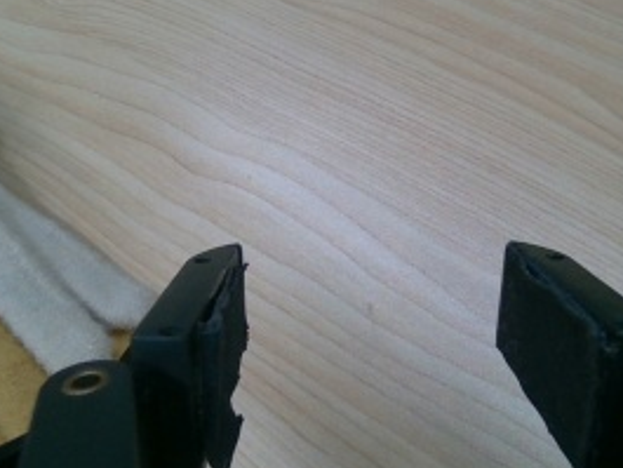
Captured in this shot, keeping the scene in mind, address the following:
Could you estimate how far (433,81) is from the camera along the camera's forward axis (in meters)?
0.23

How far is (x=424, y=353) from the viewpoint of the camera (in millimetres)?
170

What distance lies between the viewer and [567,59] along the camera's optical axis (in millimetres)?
223

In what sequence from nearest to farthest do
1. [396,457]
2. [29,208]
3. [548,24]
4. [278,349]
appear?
[396,457] → [278,349] → [29,208] → [548,24]

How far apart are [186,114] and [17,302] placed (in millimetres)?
108

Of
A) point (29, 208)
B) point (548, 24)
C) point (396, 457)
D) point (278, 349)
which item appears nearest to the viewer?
point (396, 457)

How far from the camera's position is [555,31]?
232 millimetres

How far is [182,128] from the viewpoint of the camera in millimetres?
230

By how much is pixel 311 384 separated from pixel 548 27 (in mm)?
194

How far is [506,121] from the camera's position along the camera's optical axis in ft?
0.69

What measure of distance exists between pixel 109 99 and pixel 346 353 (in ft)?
0.54

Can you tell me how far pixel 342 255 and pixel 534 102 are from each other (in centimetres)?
10.8

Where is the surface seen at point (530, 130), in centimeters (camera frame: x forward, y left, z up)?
(20.7, -9.0, 4.3)

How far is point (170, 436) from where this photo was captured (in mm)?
69

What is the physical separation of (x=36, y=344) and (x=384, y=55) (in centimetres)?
18.4

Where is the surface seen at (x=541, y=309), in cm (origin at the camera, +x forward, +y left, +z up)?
(7.9, -3.7, -1.2)

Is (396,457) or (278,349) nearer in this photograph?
(396,457)

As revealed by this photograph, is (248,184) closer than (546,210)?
No

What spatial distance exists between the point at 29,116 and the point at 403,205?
17.9cm

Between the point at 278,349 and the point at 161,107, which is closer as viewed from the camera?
the point at 278,349

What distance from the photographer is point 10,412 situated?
0.15 meters

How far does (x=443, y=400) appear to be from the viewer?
16.2 cm

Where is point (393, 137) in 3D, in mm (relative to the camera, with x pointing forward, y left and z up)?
(214, -35, 40)
